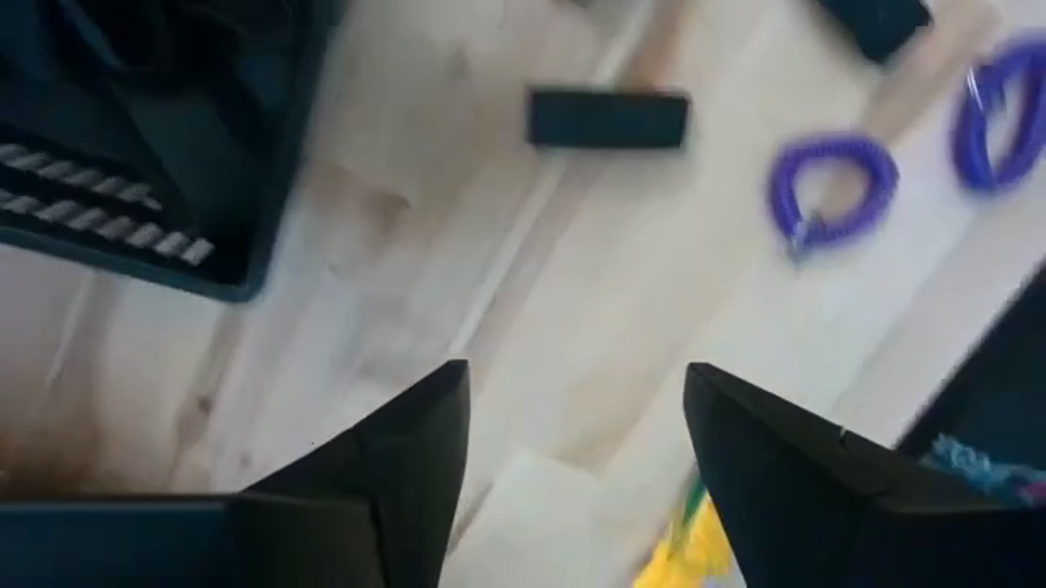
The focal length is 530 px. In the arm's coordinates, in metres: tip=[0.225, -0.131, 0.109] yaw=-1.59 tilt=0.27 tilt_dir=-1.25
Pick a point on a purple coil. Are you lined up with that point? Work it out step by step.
Purple coil: pixel (811, 234)
Going straight down, the gripper lands at: (486, 281)
Gap right in the picture ≈ 0.132 m
Gap up in the picture ≈ 0.017 m
Picture right, in the arm's axes = (cos(yaw), sin(yaw)) = (cos(-1.59), sin(-1.59)) = (-0.019, -1.000)
Picture up, in the arm's axes = (-sin(yaw), cos(yaw)) = (1.000, -0.019)
Move = gap right × picture right + gap up × picture up = 0.132 × (-0.019, -1.000) + 0.017 × (1.000, -0.019) = (0.014, -0.132) m
New position = tip + move = (0.225, -0.131) + (0.014, -0.132) = (0.239, -0.263) m
Distance to move = √(0.014² + (-0.132)²) = 0.133 m
Lined up (within 0.02 m)? 0.133 ≥ 0.02, so no
